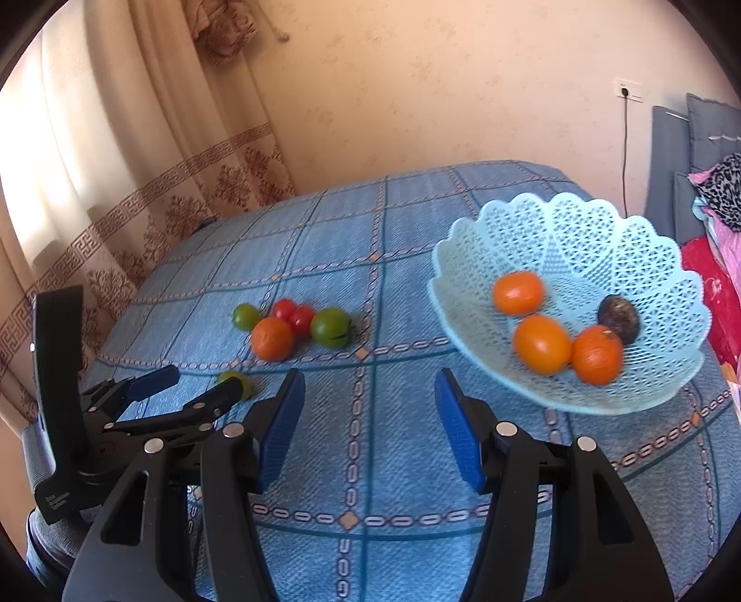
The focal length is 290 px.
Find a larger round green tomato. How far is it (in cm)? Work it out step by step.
Position in the image: (330, 324)
Opposite edges: (330, 307), (330, 348)
Size in pixels = 348 − 307 = 41 px
True size ≈ 3.2 cm
Depth = focal length × true size ÷ size in pixels = 290 × 3.2 ÷ 41 = 22.6 cm
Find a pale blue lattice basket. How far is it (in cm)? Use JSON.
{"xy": [587, 253], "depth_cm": 20.2}
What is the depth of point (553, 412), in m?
0.139
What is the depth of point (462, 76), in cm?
73.2
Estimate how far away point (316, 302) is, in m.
0.285
